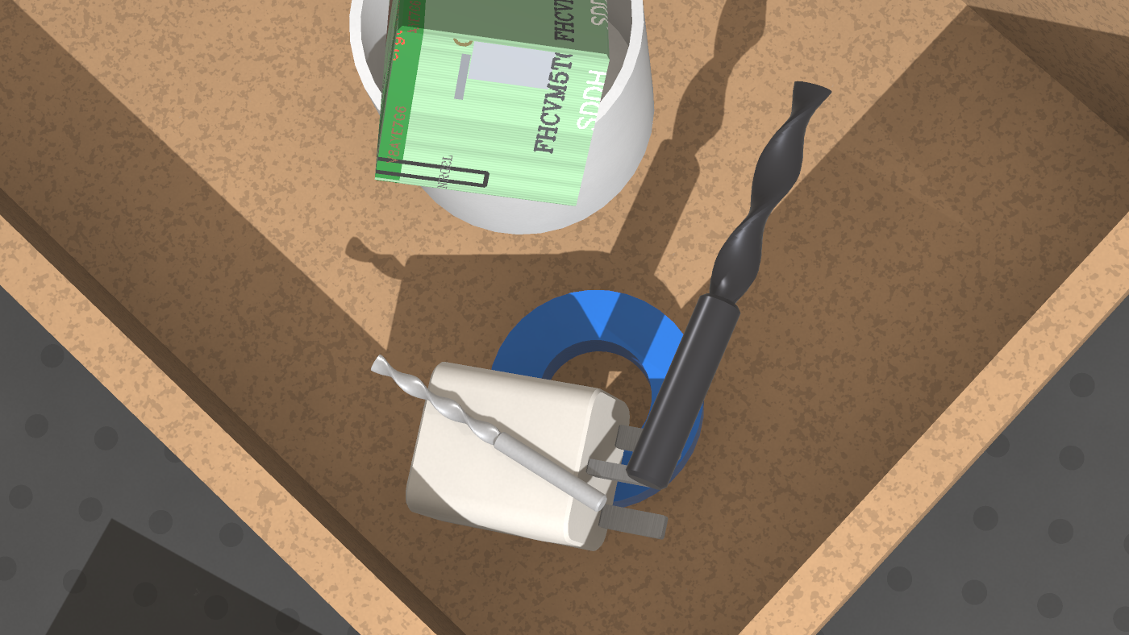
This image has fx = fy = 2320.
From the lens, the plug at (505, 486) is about 0.612 m away.
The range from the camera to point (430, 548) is 0.669 m.
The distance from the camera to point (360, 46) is 0.609 m.
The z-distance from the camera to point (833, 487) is 0.664 m.
